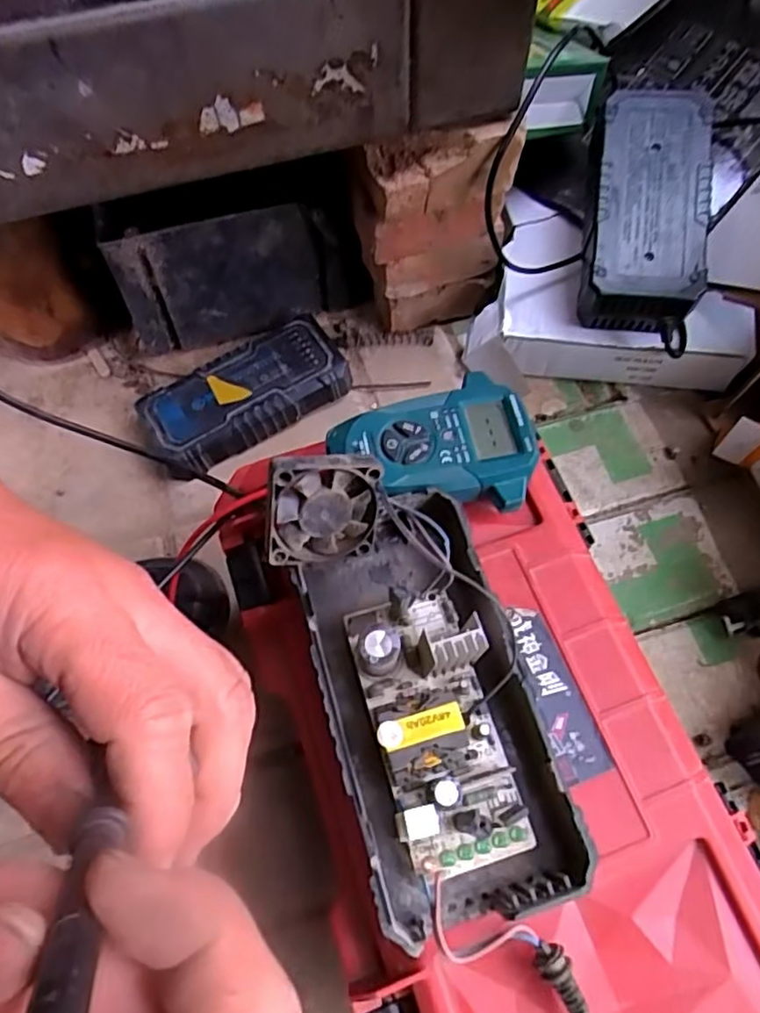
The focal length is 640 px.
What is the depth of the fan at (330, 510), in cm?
28.9
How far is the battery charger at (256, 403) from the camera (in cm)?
56.8
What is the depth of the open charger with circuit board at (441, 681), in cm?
27.8
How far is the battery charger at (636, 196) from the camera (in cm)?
51.5
